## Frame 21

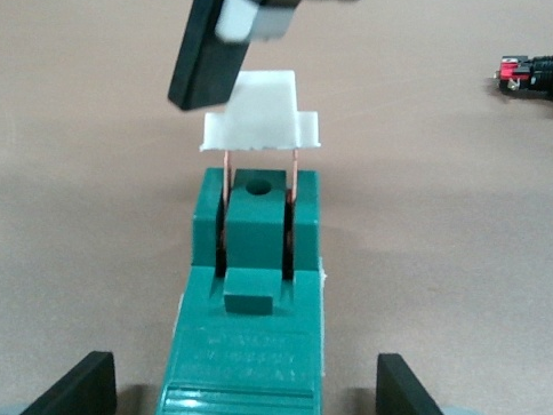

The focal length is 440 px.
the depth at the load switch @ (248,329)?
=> 5.0 inches.
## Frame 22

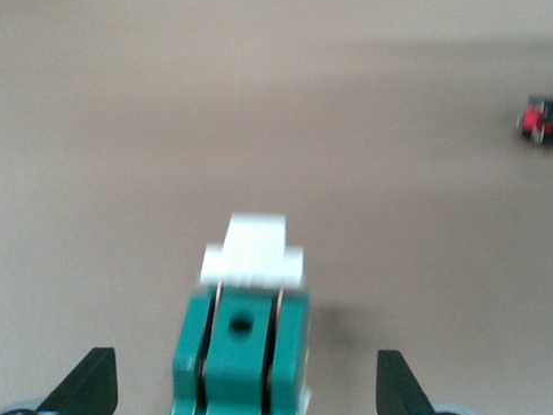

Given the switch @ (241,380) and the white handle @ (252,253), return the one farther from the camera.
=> It would be the white handle.
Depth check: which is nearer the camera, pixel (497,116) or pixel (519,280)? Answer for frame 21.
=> It looks like pixel (519,280) is nearer.
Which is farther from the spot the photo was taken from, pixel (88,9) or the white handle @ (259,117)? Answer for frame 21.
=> Pixel (88,9) is further.
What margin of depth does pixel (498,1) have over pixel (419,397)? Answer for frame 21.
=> 12.6 inches more distance.
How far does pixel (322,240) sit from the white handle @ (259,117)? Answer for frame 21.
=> They're about 2.6 inches apart.
